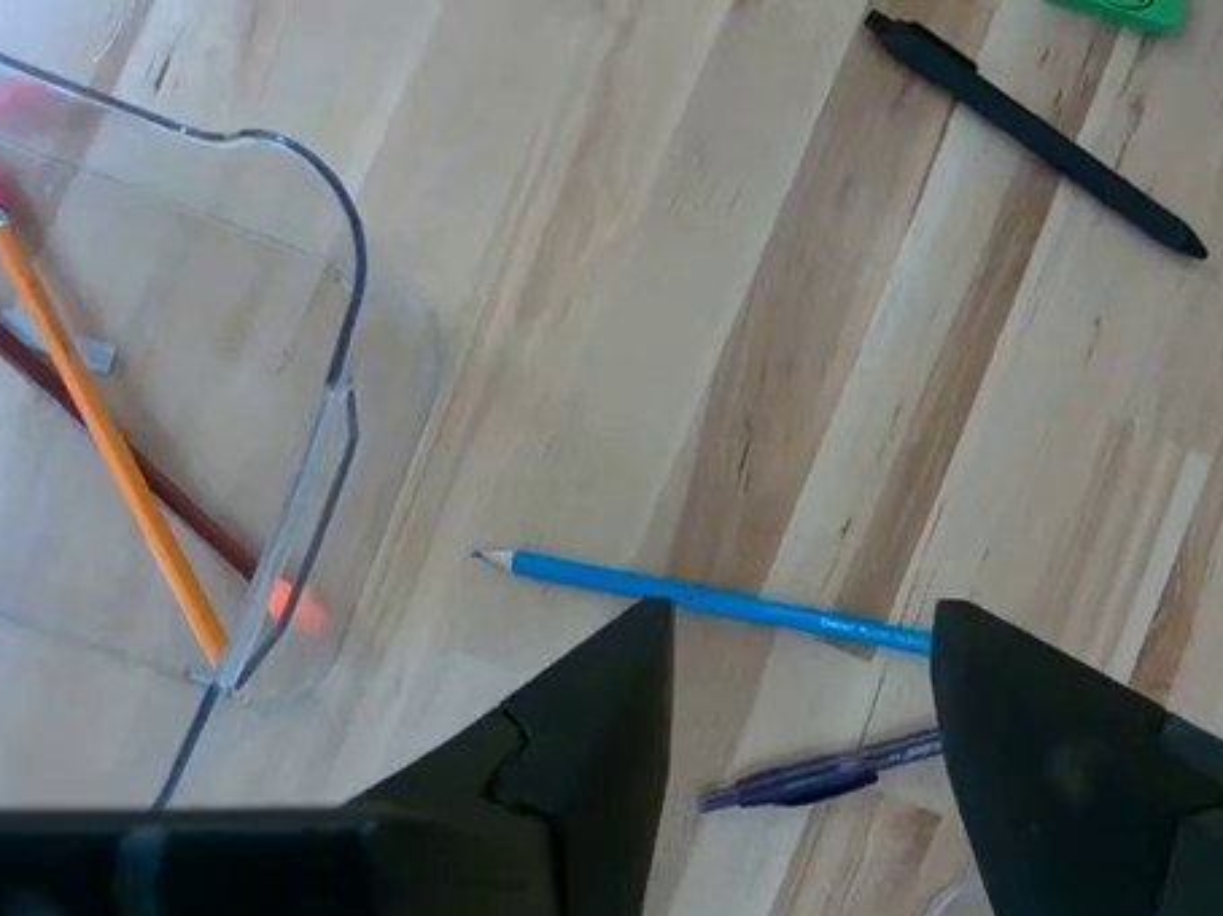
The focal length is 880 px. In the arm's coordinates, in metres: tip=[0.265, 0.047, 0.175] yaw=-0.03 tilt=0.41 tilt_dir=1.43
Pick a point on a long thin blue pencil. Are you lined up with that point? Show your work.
Long thin blue pencil: pixel (701, 594)
Where the gripper would land: (745, 579)
Gap right in the image ≈ -0.015 m
Gap up in the image ≈ -0.004 m
Image right, in the arm's axes = (cos(yaw), sin(yaw)) = (cos(-0.03), sin(-0.03)) = (1.000, -0.030)
Image up, in the arm's axes = (-sin(yaw), cos(yaw)) = (0.030, 1.000)
Move = gap right · image right + gap up · image up = -0.015 · (1.000, -0.030) + (-0.004) · (0.030, 1.000) = (-0.015, -0.004) m
Goal = tip + move = (0.265, 0.047) + (-0.015, -0.004) = (0.250, 0.043) m
Distance to move = √((-0.015)² + (-0.004)²) = 0.016 m
Lined up (within 0.02 m)? 0.016 < 0.02, so yes
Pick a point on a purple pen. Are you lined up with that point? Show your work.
Purple pen: pixel (820, 771)
Where the gripper would land: (745, 579)
Gap right in the image ≈ 0.026 m
Gap up in the image ≈ -0.066 m
Image right, in the arm's axes = (cos(yaw), sin(yaw)) = (cos(-0.03), sin(-0.03)) = (1.000, -0.030)
Image up, in the arm's axes = (-sin(yaw), cos(yaw)) = (0.030, 1.000)
Move = gap right · image right + gap up · image up = 0.026 · (1.000, -0.030) + (-0.066) · (0.030, 1.000) = (0.024, -0.067) m
Goal = tip + move = (0.265, 0.047) + (0.024, -0.067) = (0.289, -0.020) m
Distance to move = √(0.024² + (-0.067)²) = 0.071 m
Lined up (within 0.02 m)? 0.071 ≥ 0.02, so no
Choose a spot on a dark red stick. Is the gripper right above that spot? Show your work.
Dark red stick: pixel (4, 340)
Where the gripper would land: (745, 579)
Gap right in the image ≈ -0.248 m
Gap up in the image ≈ 0.081 m
Image right, in the arm's axes = (cos(yaw), sin(yaw)) = (cos(-0.03), sin(-0.03)) = (1.000, -0.030)
Image up, in the arm's axes = (-sin(yaw), cos(yaw)) = (0.030, 1.000)
Move = gap right · image right + gap up · image up = -0.248 · (1.000, -0.030) + 0.081 · (0.030, 1.000) = (-0.246, 0.088) m
Goal = tip + move = (0.265, 0.047) + (-0.246, 0.088) = (0.019, 0.135) m
Distance to move = √((-0.246)² + 0.088²) = 0.261 m
Lined up (within 0.02 m)? 0.261 ≥ 0.02, so no
